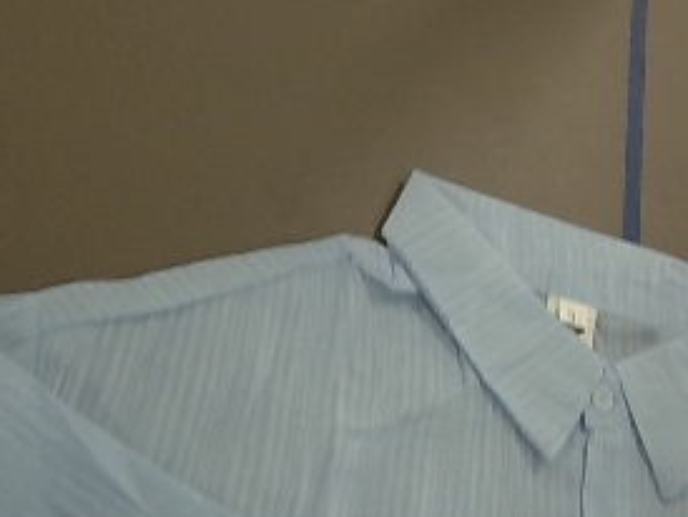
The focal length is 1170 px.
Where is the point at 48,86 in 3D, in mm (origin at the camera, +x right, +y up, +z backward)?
(-113, 66, -451)

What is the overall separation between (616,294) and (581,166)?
64mm

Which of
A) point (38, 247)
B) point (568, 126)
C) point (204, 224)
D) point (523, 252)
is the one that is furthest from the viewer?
point (568, 126)

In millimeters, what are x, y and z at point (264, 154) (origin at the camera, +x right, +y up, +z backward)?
(-32, 43, -478)

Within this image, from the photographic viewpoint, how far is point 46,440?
404 millimetres

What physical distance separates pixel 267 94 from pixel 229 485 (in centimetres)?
16.5

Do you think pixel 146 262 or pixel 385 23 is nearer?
pixel 146 262

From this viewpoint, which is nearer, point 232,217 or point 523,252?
point 232,217

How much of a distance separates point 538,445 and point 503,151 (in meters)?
0.13

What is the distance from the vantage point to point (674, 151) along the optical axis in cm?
56.9

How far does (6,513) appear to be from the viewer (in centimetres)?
39.1

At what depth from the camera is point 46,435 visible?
15.91 inches

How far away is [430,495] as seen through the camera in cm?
45.3

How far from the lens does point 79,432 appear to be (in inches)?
16.11

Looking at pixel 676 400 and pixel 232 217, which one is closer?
pixel 232 217

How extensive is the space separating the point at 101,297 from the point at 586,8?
294 millimetres

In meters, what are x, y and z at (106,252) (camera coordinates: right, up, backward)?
(-0.088, 0.002, -0.436)

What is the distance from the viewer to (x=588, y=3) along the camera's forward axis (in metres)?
0.58

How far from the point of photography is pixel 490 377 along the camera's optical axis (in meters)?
0.48

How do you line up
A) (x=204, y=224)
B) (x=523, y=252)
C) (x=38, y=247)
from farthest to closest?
1. (x=523, y=252)
2. (x=204, y=224)
3. (x=38, y=247)

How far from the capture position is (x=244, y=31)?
0.50 meters

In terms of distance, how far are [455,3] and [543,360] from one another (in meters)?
0.17

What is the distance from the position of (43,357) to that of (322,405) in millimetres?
106
